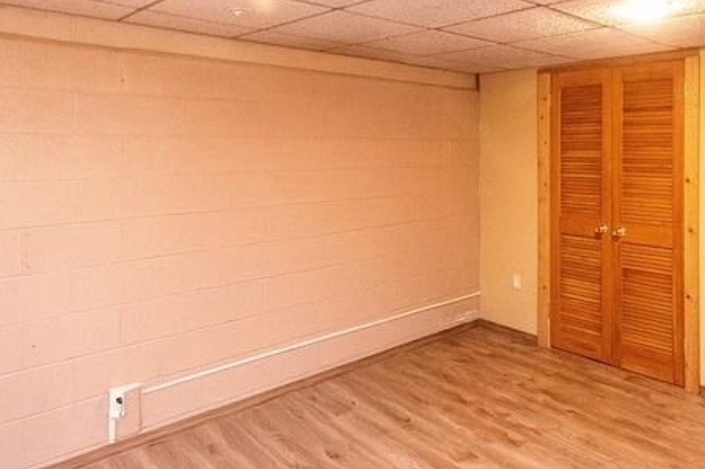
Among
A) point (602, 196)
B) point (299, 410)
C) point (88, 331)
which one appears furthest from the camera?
point (602, 196)

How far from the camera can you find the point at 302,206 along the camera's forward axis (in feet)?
13.4

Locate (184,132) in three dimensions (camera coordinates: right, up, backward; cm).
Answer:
(-97, 58, -339)

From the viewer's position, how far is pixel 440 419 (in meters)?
3.72

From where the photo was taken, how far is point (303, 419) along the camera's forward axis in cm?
367

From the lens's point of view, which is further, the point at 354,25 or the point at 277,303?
the point at 277,303

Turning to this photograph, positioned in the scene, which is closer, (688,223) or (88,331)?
(88,331)

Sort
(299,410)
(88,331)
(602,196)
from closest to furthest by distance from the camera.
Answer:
1. (88,331)
2. (299,410)
3. (602,196)

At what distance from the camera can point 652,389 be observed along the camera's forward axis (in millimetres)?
4190

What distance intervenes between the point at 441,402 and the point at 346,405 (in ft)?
2.07

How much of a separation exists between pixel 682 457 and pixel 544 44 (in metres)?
2.53

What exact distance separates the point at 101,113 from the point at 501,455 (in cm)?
280

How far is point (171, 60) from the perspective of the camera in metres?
3.31

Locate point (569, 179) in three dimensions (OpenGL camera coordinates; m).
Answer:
(1.68, 0.43, -4.77)

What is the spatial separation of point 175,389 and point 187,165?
1.31 metres

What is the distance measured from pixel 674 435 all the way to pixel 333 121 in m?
2.87

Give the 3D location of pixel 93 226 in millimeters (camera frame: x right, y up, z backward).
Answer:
(-1350, 41, -3052)

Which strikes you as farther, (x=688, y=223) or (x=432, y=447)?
(x=688, y=223)

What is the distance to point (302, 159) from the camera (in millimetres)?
4051

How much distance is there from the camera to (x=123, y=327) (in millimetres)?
3199

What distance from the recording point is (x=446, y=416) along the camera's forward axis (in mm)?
3761

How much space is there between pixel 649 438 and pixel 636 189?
1.75 meters

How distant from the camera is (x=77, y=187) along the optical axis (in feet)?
9.80
